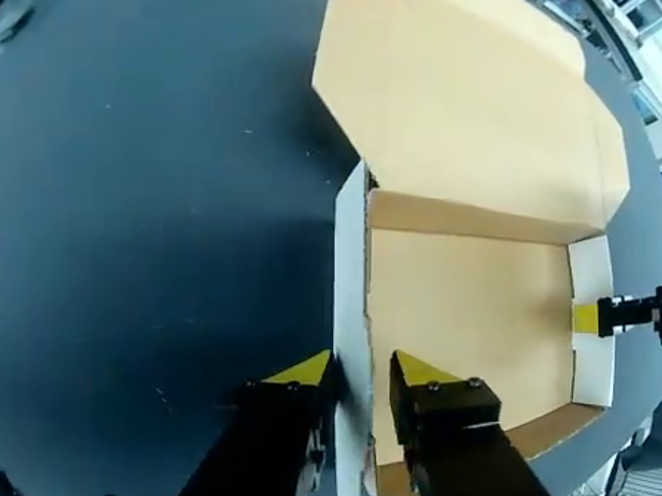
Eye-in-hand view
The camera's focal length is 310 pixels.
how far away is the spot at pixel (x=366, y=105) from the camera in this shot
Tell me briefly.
132 millimetres, roughly.
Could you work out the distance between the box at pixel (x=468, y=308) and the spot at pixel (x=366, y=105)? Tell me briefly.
Roughly 132 millimetres in a straight line.
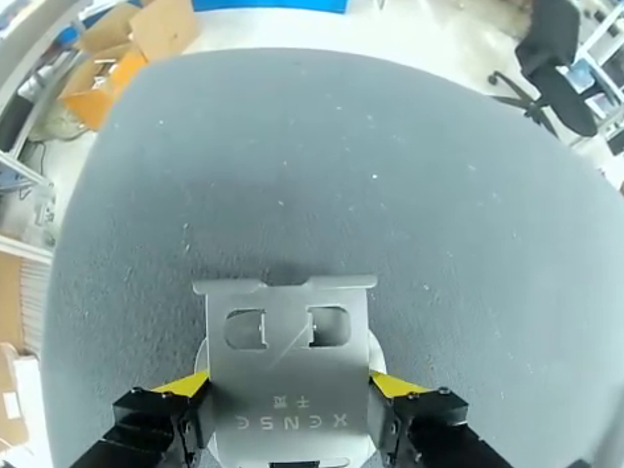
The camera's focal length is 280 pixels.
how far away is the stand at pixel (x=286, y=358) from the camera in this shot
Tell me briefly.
90 millimetres, roughly.
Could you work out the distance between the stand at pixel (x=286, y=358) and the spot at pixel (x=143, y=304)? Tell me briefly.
Roughly 82 millimetres in a straight line.
